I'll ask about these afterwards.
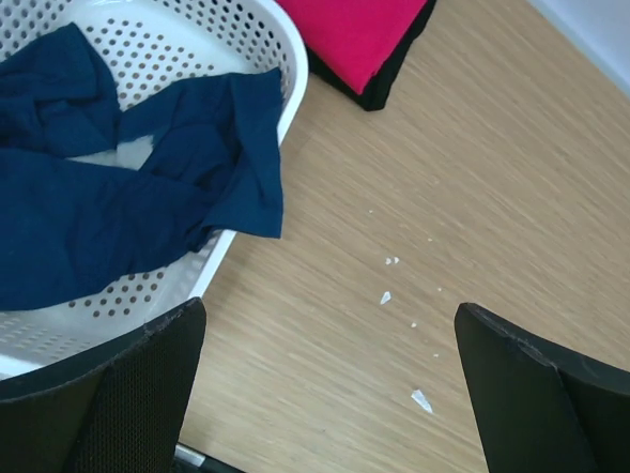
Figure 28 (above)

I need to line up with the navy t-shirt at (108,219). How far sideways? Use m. left 0.196 m
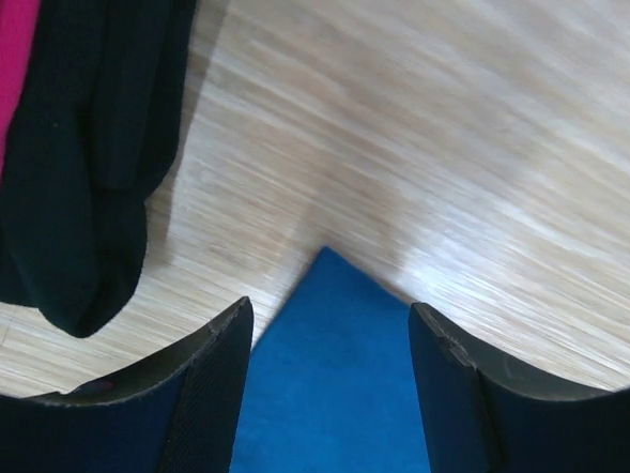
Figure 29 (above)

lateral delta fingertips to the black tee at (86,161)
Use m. left 0.069 m
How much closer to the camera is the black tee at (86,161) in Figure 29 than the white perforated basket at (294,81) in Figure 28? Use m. 0.250 m
